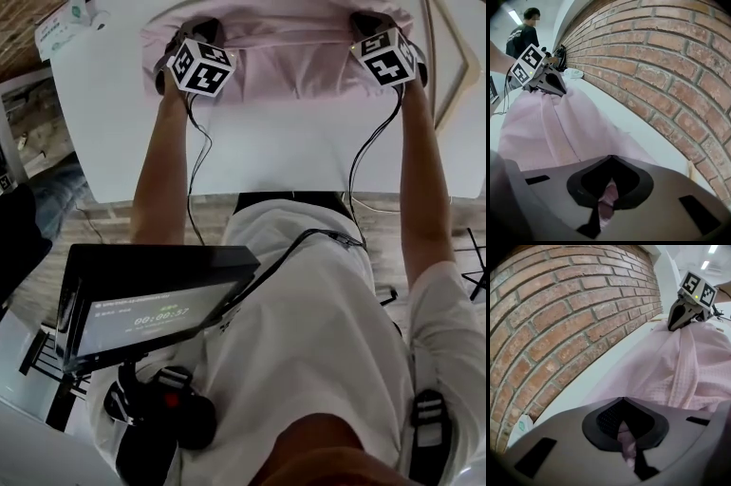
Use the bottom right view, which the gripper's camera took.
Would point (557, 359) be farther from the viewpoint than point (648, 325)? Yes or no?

no

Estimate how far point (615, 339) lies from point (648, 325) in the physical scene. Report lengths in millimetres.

214 millimeters

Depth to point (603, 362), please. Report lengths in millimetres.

235 millimeters

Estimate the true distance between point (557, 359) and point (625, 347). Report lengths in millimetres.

230 millimeters

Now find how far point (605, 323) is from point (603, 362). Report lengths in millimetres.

153 millimeters

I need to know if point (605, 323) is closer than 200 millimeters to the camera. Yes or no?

no

